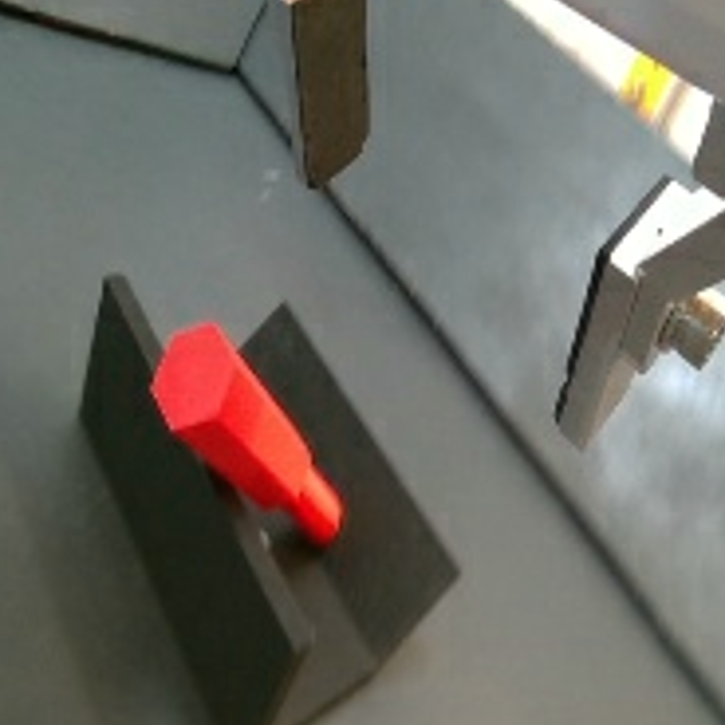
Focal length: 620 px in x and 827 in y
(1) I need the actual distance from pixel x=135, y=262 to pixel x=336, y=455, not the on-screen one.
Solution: My estimate is 13.8 cm.
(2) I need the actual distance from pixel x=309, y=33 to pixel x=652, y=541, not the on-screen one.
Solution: My estimate is 29.0 cm.
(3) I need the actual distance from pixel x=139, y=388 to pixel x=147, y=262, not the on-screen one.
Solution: My estimate is 12.9 cm.
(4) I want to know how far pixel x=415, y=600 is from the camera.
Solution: 22.1 cm or so.
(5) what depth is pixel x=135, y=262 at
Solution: 31.4 cm from the camera.
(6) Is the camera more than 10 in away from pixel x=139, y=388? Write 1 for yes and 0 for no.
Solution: 0
